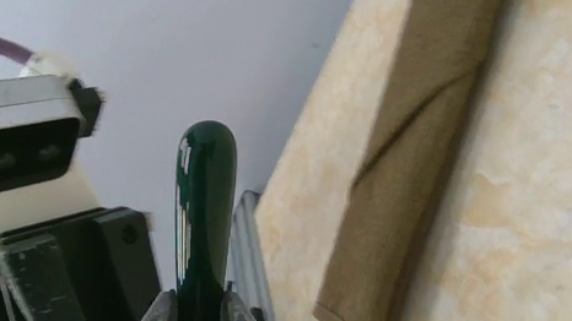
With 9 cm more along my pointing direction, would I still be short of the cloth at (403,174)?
yes
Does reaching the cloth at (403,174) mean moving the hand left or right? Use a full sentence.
The side of the gripper that the cloth at (403,174) is on is the right.
